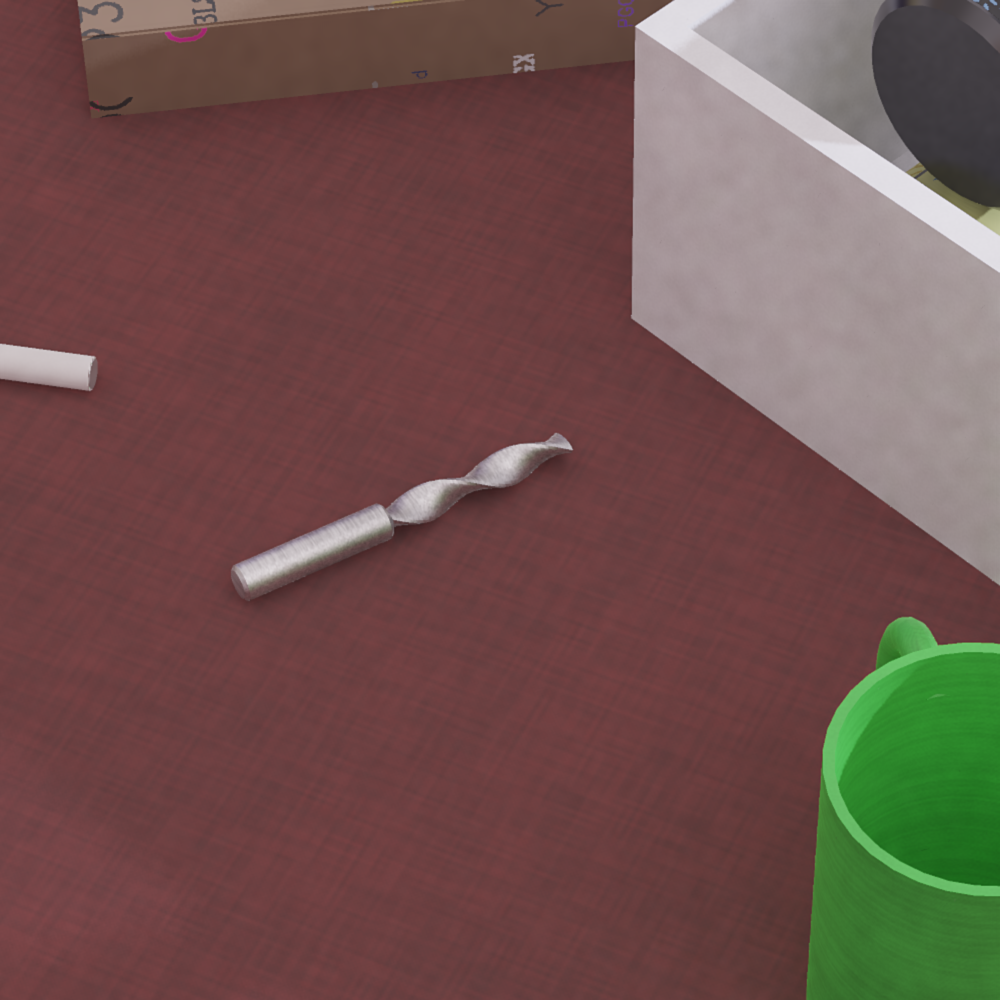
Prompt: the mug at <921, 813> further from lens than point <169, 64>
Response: no

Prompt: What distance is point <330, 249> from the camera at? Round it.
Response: The distance from the camera to point <330, 249> is 1.3 meters.

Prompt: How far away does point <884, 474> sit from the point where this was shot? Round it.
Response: The image puts point <884, 474> at a depth of 1.2 meters.

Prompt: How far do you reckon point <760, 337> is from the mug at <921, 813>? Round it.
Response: Point <760, 337> and the mug at <921, 813> are 0.2 meters apart.

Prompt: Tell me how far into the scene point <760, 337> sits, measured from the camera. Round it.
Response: Point <760, 337> has a depth from the camera of 1.2 meters.

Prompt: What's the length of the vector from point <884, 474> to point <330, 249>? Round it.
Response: Taking depth into account, point <884, 474> and point <330, 249> are 0.2 meters apart.

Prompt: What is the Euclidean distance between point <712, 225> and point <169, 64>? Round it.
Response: The estimated distance from point <169, 64> to point <712, 225> is 0.2 meters.

